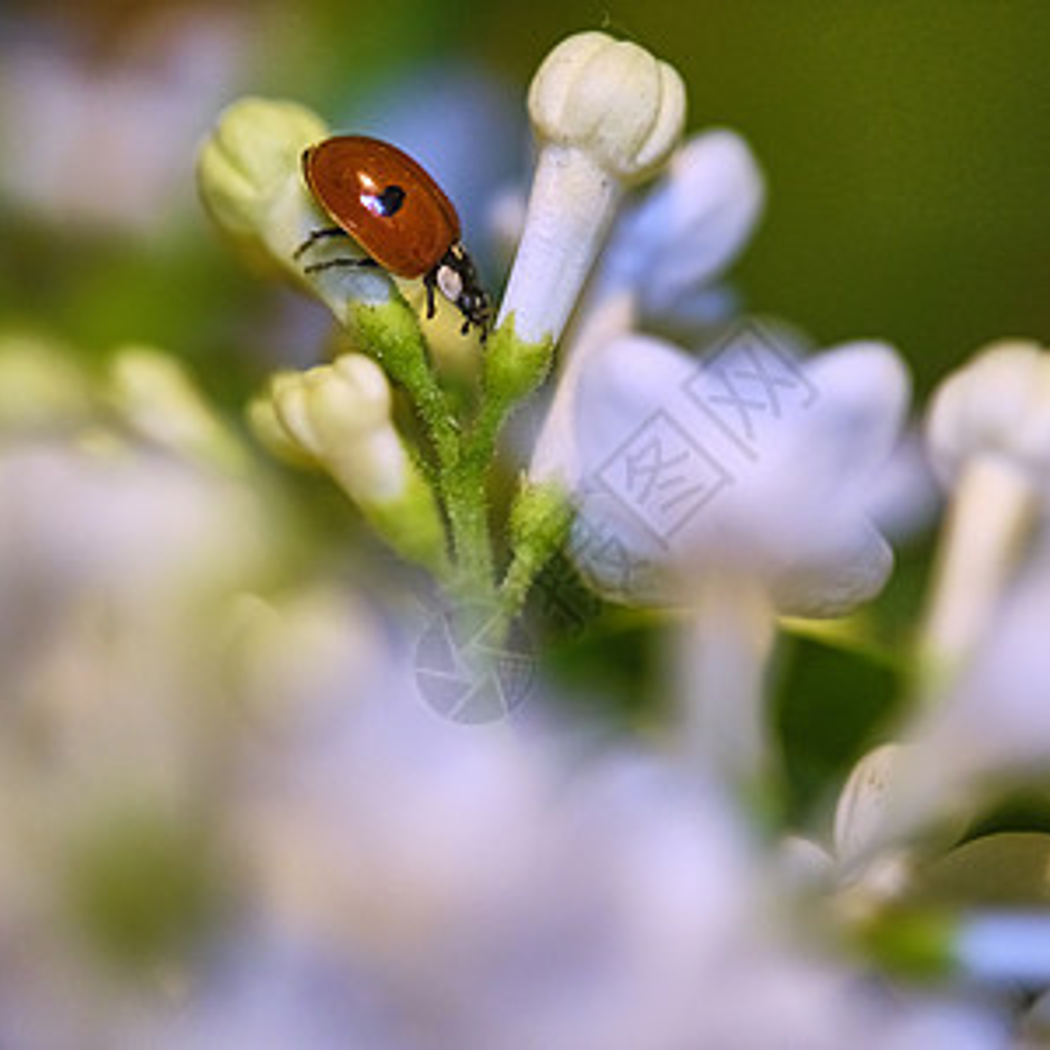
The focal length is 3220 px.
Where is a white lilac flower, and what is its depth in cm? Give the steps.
Position in the image: (729, 502)
Edges: (722, 775), (743, 330)
Size in pixels = √((743 - 722)² + (775 - 330)²) = 445 px
Physical size ≈ 1.1 cm
Distance from the camera = focal length × physical size / size in pixels = 3220 × 1.1 / 445 = 8.0 cm
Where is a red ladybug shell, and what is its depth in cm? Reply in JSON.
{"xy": [383, 201], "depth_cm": 9.2}
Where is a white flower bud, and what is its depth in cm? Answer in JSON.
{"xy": [999, 474], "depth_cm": 8.3}
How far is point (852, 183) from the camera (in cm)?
12.6
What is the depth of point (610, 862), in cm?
6.6
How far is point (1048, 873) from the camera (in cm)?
8.0
